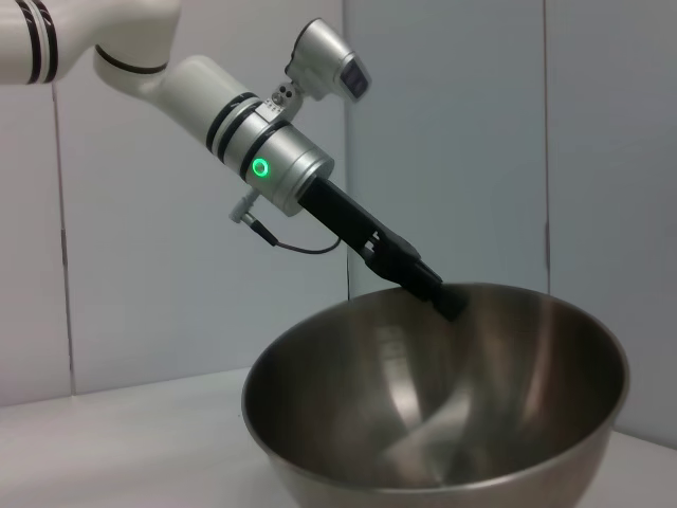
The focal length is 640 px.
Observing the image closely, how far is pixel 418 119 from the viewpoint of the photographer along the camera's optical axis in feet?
2.804

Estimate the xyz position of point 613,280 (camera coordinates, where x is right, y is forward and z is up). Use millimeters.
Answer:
(254, 613, -24)

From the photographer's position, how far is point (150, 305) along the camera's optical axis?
864 millimetres

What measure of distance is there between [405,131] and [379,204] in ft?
0.394

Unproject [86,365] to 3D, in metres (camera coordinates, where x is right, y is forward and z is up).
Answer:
(-0.331, 0.825, -0.141)

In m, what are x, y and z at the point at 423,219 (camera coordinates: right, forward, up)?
(0.105, 0.857, 0.048)

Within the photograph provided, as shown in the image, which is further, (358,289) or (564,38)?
(358,289)

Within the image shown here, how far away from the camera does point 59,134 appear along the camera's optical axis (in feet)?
2.606

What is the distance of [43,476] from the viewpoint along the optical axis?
55.3cm

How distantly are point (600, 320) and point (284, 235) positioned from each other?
48.6 cm

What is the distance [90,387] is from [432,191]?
0.509 m

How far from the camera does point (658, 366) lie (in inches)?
22.85

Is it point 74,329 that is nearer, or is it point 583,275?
point 583,275

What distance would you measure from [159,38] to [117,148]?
1.276 feet

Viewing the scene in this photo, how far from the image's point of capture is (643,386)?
595 mm

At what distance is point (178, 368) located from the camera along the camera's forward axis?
0.889 metres

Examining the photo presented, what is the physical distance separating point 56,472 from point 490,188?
52.9 centimetres

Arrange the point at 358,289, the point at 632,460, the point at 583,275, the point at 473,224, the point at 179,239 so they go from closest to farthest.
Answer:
the point at 632,460
the point at 583,275
the point at 473,224
the point at 179,239
the point at 358,289

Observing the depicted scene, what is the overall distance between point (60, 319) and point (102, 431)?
0.651ft

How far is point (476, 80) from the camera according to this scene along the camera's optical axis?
75.6 centimetres

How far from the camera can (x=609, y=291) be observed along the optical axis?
24.30 inches

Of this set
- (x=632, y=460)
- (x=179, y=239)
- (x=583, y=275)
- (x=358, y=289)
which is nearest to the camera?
(x=632, y=460)

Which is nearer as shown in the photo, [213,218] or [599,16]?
[599,16]
